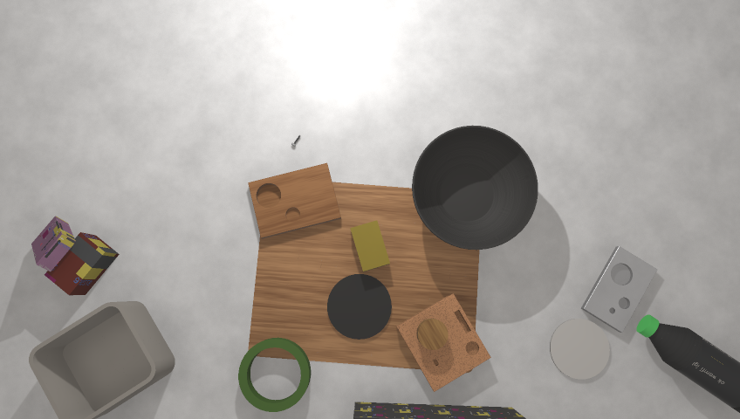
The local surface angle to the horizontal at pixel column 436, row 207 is 37 deg.
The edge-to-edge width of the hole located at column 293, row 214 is 2.2 cm.
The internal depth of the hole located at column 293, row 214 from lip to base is 0.5 cm.
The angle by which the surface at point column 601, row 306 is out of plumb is 90 deg.
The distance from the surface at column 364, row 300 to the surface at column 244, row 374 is 19.7 cm.
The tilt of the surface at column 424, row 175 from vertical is 38 deg.
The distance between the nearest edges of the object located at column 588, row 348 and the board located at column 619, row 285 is 0.8 cm.
